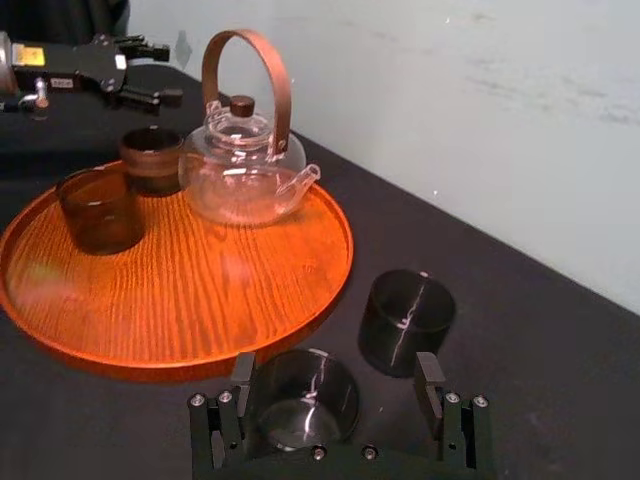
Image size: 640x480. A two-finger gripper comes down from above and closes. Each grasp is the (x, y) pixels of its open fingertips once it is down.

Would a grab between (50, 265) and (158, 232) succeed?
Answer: No

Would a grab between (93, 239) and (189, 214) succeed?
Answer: No

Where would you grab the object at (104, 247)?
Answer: [[51, 221], [151, 204]]

